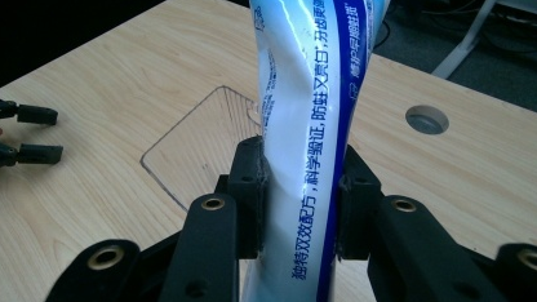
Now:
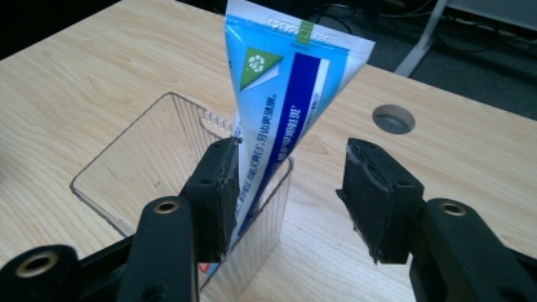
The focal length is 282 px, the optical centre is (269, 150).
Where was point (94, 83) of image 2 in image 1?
[147, 74]
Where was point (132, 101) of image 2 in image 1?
[180, 91]
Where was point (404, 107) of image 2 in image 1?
[439, 109]
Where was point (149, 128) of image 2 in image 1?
[203, 116]
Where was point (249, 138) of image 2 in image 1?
moved
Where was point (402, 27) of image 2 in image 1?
[444, 25]
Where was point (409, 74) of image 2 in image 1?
[449, 75]
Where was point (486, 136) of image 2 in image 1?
[523, 141]
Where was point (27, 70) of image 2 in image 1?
[91, 61]
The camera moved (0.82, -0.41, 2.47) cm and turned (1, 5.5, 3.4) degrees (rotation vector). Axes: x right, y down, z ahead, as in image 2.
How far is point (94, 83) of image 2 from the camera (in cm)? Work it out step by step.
Match in image 1: (147, 74)
Lens distortion: small
With the camera's turn undone = (147, 74) rotated by (-1, -5.5, -3.4) degrees = (110, 84)
Parallax in x = 110 - 94 = 16 px
Pixels from centre = 110 - 269 = -159 px
Depth = (focal length · move right - pixels from centre · move ahead) / parallax = (282 · 0.82 - (-159) · 2.47) / 16 = (231.24 - (-392.73)) / 16 = 623.97 / 16 = 39.0 cm
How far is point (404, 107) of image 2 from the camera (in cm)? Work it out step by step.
Match in image 1: (439, 109)
Lens distortion: small
With the camera's turn undone = (439, 109) rotated by (-1, -5.5, -3.4) degrees = (401, 107)
Parallax in x = 401 - 404 = -3 px, too small to triangulate
Depth ≈ 34.4 cm
